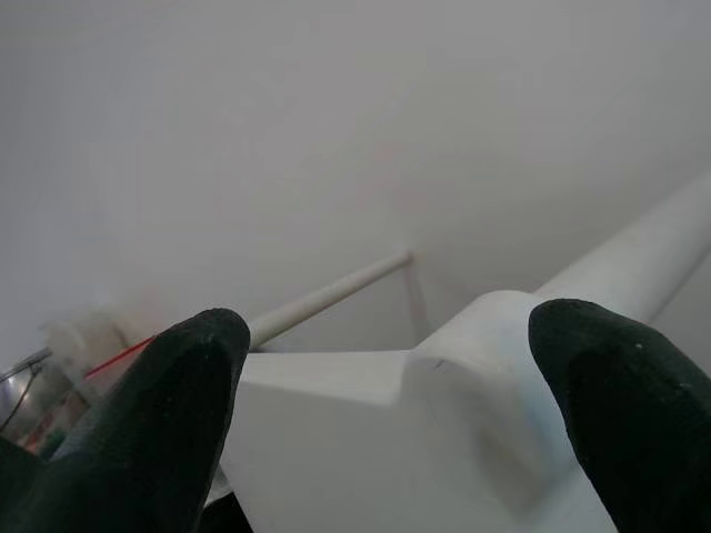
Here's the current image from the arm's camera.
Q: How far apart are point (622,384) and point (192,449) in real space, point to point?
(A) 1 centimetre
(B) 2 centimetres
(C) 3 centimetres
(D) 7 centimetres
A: D
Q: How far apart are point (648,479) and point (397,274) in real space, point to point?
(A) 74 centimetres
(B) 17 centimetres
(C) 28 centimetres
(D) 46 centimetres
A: A
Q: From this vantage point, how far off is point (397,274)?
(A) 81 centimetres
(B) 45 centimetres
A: A
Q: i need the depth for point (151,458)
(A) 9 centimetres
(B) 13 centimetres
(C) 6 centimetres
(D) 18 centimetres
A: C
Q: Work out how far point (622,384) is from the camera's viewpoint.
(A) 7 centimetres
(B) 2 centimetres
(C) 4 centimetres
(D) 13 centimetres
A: A
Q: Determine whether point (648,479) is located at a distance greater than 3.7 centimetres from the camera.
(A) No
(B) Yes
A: B
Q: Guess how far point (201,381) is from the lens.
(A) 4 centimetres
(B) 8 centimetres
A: B
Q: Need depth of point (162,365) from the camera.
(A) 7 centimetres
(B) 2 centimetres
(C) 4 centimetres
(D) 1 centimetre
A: A
